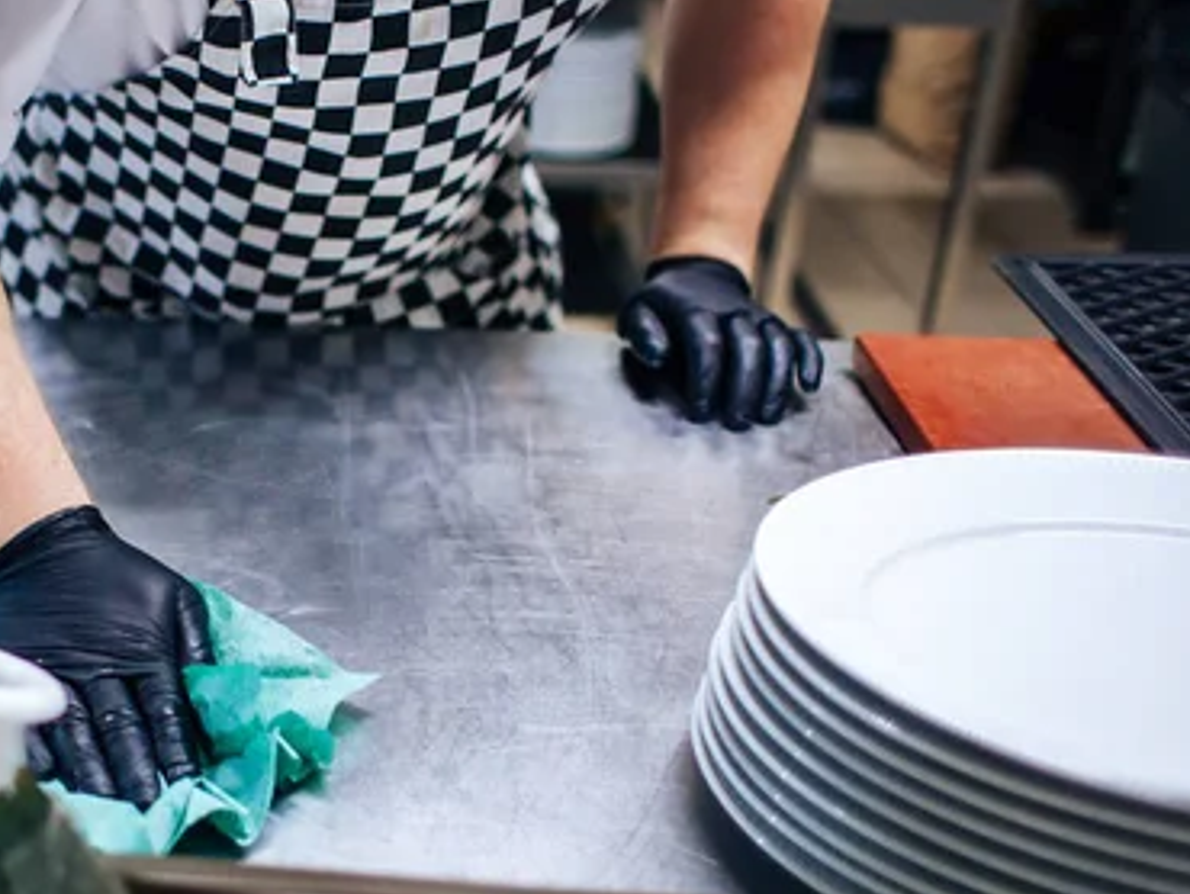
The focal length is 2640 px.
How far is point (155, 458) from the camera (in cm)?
171.0
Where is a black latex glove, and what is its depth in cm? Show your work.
Position in the image: (98, 651)
Edges: (43, 519), (159, 795)
Apparent span = √((159 − 43)² + (795 − 519)²) = 299 px
Actual span ≈ 16.0 cm
Depth = focal length × actual span / apparent span = 2640 × 16.0 / 299 = 141.3 cm
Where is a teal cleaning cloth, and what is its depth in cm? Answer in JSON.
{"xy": [236, 721], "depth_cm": 133.6}
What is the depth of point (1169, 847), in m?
1.140
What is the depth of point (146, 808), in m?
1.293
